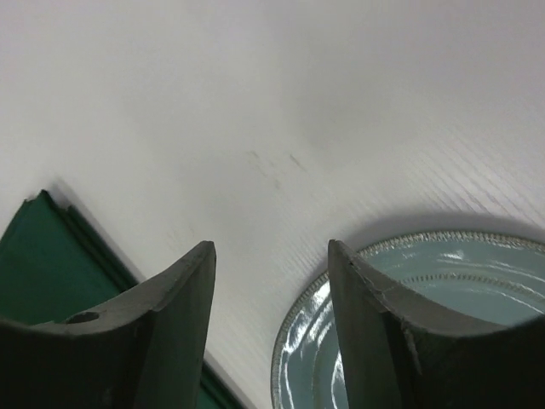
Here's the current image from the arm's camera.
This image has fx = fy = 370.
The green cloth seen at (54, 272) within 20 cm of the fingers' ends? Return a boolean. False
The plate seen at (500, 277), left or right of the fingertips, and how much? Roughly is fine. Right: 12 cm.
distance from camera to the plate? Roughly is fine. Around 19 cm.
